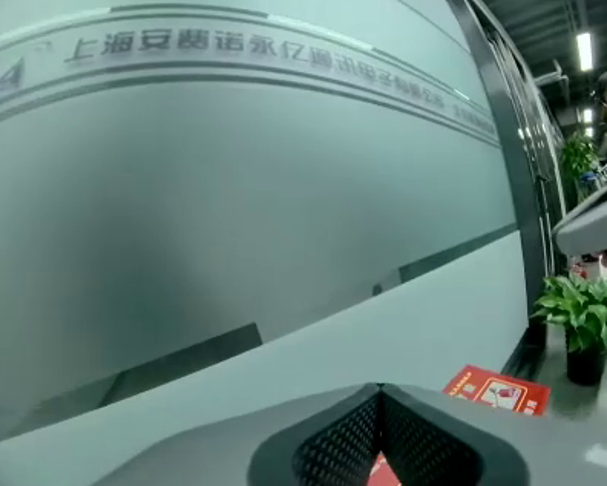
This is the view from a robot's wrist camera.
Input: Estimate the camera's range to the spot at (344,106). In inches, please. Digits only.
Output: 18.6
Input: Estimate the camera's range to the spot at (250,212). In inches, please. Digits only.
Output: 14.6
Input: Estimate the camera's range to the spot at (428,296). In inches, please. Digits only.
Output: 20.2
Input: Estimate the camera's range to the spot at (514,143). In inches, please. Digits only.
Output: 33.4
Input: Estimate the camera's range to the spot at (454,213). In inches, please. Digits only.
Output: 23.9
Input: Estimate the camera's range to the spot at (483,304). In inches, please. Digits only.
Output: 24.9
